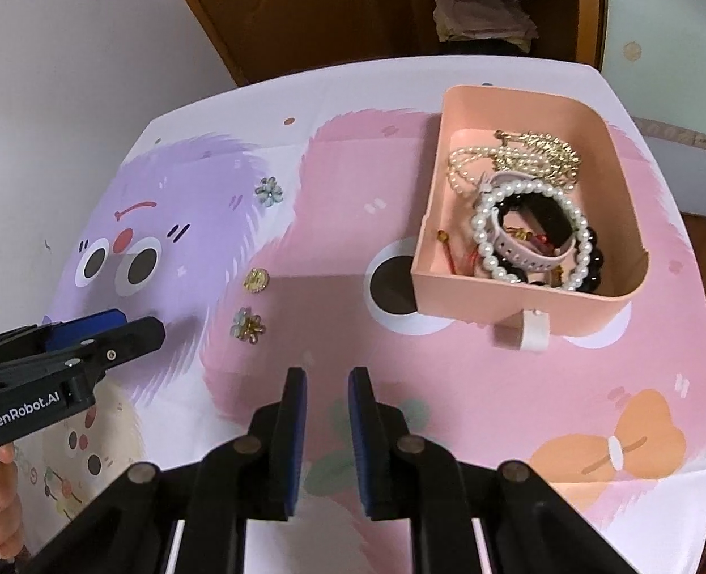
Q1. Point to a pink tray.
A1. (x=608, y=204)

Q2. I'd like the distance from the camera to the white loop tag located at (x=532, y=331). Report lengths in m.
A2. 0.152

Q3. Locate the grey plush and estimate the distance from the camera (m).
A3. grey plush not found

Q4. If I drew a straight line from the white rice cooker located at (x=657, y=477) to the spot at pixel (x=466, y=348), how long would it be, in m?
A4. no white rice cooker in view

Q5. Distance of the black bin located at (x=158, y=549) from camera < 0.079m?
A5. black bin not visible

